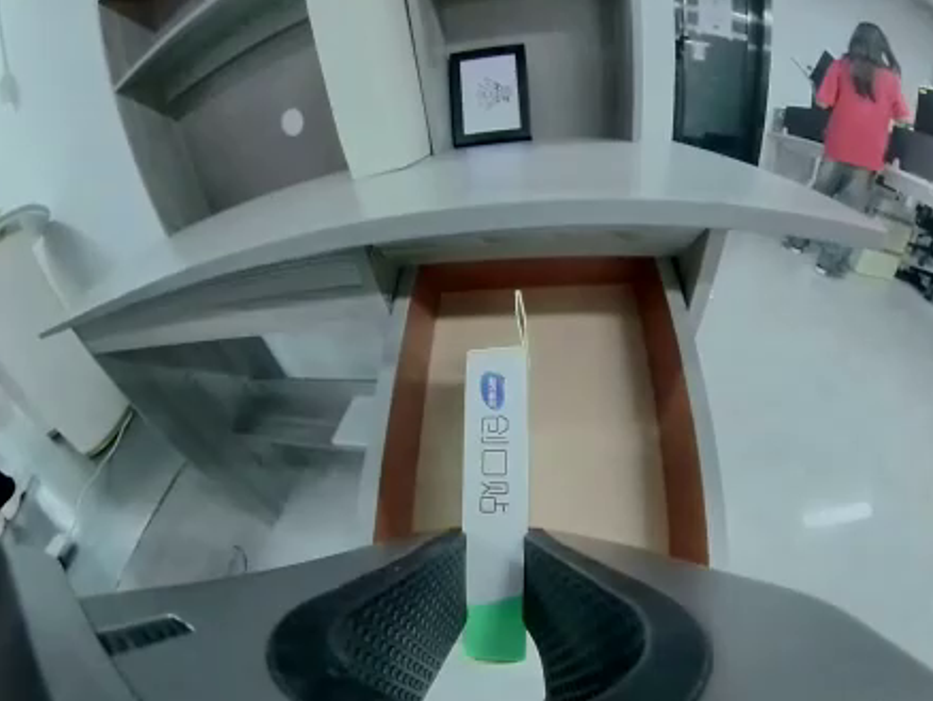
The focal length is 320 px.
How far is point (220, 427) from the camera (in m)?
0.613
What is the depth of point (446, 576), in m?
0.092
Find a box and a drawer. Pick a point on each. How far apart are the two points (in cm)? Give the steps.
Box: at (497, 371), depth: about 11.6 cm
Drawer: at (620, 429), depth: about 20.7 cm
Difference in the image plane: about 9.0 cm
Depth difference = 20.7 - 11.6 = 9.1 cm
Total distance = sqrt(difference in the image plane^2 + depth difference^2) = sqrt(9.0^2 + 9.1^2) = 12.8 cm
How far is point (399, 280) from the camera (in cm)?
21.9
